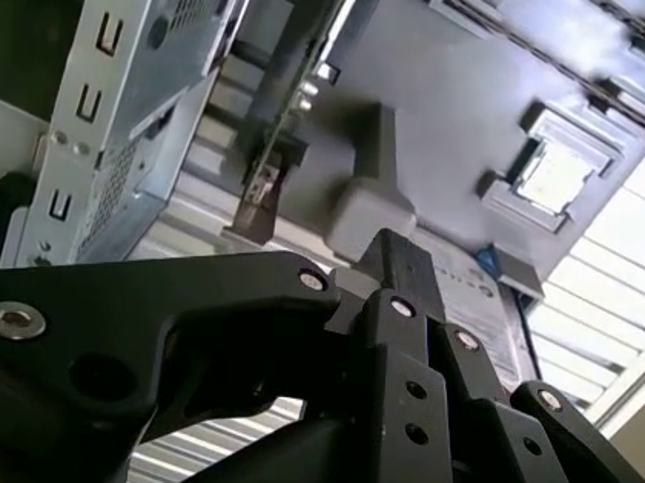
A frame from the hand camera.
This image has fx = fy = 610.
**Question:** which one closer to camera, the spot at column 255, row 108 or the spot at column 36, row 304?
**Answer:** The spot at column 36, row 304.

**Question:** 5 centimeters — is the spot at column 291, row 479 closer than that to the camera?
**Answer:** No.

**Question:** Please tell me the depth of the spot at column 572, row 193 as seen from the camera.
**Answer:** 34.8 centimeters.

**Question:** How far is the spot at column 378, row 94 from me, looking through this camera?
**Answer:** 34.3 centimeters.

